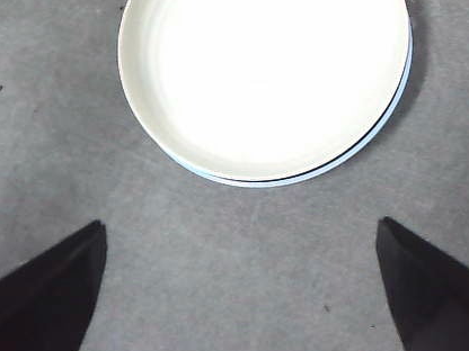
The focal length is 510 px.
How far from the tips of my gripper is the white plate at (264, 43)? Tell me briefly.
27.6 cm from the fingertips.
